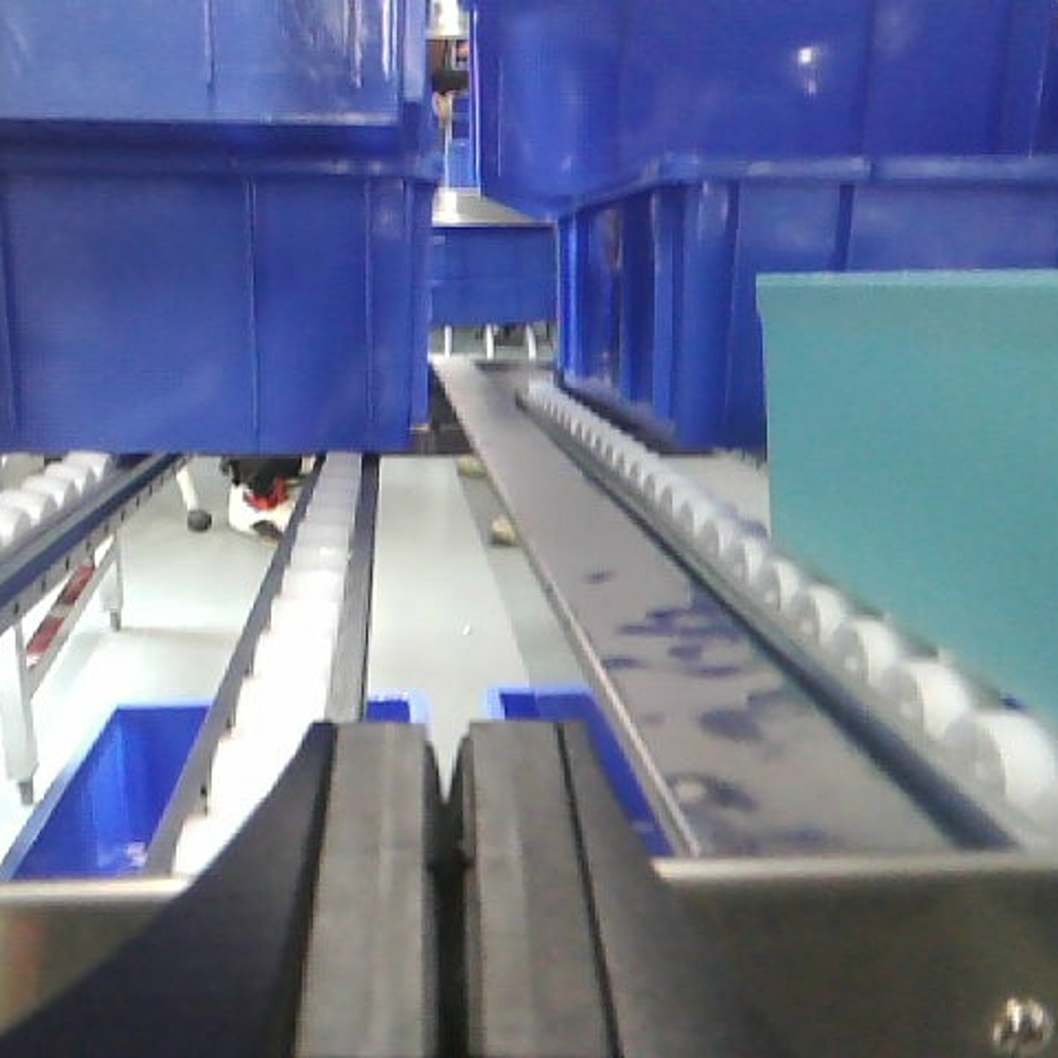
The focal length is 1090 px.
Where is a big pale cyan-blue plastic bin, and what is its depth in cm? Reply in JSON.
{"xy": [47, 298], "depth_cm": 61.3}
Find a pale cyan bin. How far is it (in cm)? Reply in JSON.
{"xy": [964, 417], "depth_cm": 31.0}
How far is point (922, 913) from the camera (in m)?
0.18
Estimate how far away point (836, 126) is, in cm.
79.3
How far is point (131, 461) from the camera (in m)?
0.77
